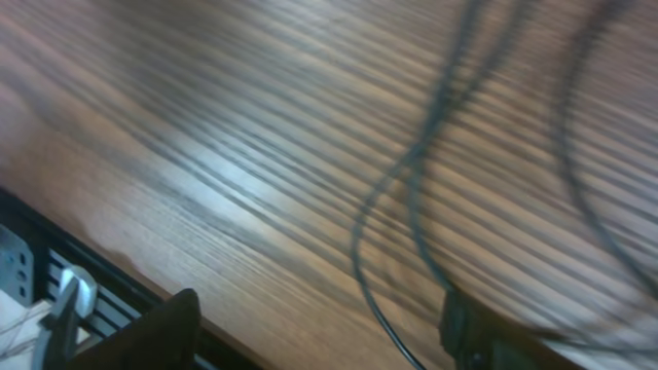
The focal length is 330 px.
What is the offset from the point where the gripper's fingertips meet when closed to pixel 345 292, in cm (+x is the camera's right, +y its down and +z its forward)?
(1.2, 2.6, 9.2)

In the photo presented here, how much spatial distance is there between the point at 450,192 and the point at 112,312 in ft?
0.844

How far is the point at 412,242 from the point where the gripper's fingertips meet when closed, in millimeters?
83

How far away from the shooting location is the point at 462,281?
0.162m

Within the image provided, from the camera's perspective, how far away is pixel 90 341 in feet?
0.896

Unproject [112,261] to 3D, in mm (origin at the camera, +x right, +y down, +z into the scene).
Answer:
(-163, 59, 253)

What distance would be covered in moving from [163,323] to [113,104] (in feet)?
0.609

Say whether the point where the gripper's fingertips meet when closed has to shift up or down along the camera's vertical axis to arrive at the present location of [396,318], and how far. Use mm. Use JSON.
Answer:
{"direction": "down", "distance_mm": 38}

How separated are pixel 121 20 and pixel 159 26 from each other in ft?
0.090

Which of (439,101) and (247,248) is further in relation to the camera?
(247,248)

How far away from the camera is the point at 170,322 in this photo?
7.5cm

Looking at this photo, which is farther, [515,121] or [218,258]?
[218,258]

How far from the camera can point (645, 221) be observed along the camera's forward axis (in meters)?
0.130

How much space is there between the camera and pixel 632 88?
0.120 metres

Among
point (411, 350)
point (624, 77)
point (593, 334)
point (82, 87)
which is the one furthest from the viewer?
point (82, 87)

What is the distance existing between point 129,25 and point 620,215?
25.8 cm

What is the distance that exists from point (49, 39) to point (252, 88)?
0.494 feet

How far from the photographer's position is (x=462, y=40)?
0.440ft

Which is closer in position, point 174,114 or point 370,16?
point 370,16

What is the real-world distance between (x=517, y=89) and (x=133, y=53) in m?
0.201

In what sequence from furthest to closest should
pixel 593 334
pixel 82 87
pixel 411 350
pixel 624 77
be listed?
1. pixel 82 87
2. pixel 411 350
3. pixel 593 334
4. pixel 624 77

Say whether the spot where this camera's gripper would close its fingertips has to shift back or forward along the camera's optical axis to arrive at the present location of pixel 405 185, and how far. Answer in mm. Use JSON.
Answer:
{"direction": "forward", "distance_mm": 64}

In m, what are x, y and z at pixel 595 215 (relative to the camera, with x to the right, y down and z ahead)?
(0.111, 0.013, 0.135)

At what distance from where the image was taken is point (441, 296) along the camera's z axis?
168 millimetres

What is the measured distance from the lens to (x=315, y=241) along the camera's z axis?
185 mm

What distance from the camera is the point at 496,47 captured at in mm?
131

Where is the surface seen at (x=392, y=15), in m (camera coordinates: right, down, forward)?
(0.028, -0.071, 0.140)
